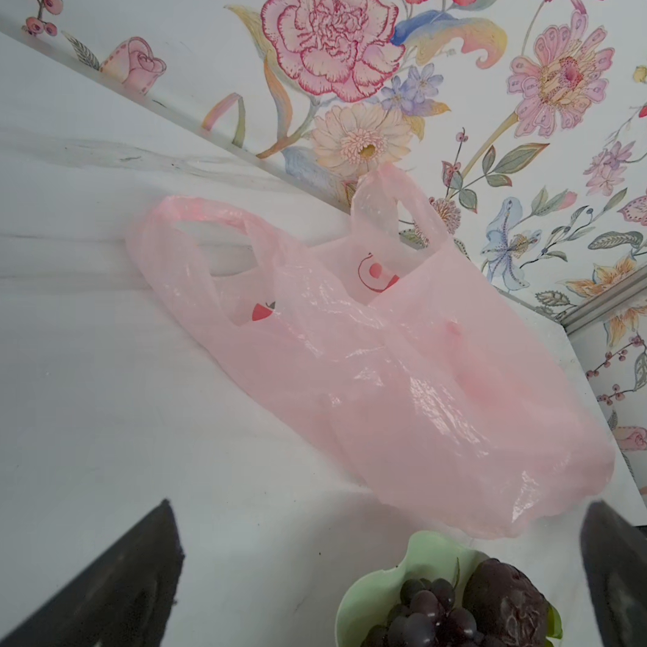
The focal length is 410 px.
vertical error from the tool axis to the dark maroon fruit at x=507, y=605, wrist view ... 21 cm down
required lateral move for the dark maroon fruit at x=507, y=605 ... right
